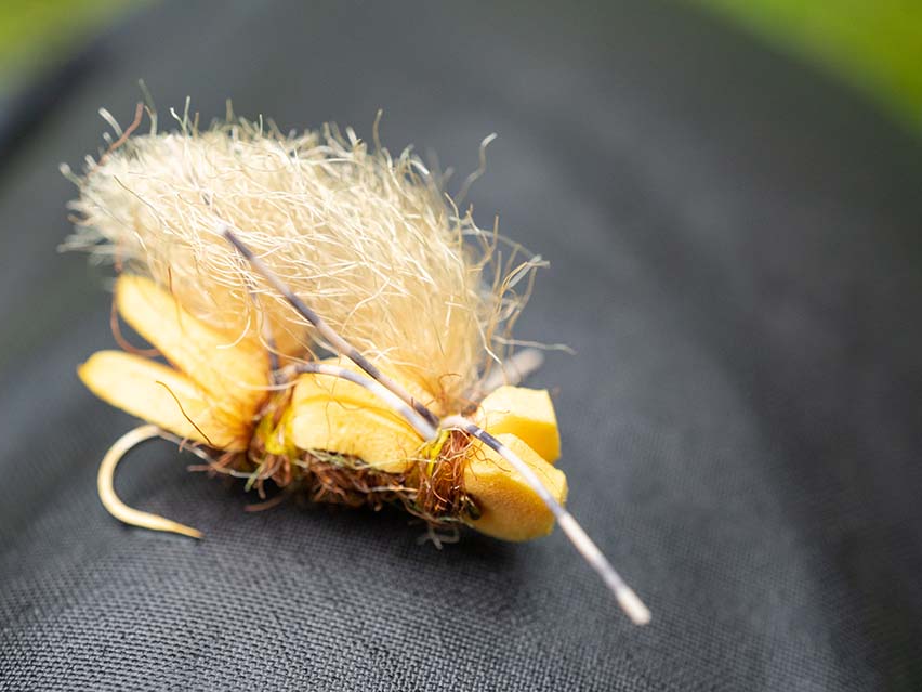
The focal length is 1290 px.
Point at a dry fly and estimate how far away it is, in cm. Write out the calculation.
Position in the image: (323, 327)
Opposite edges: (64, 170), (646, 610)
Size in pixels = sqrt((646 - 64)**2 + (610 - 170)**2) = 730 px
True size ~ 3.2 cm
Distance = focal length * true size / size in pixels = 1290 * 3.2 / 730 = 5.7 cm
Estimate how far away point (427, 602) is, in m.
0.058
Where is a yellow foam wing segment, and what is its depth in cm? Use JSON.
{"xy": [162, 399], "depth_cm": 5.7}
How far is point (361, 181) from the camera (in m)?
0.056
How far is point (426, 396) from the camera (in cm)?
5.6
